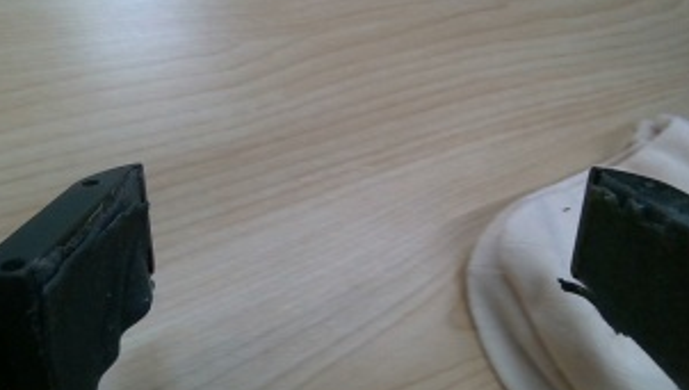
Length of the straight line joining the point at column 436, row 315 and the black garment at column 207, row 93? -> I don't see the black garment anywhere in the frame.
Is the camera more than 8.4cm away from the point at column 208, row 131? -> yes
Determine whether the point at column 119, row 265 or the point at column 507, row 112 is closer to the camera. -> the point at column 119, row 265
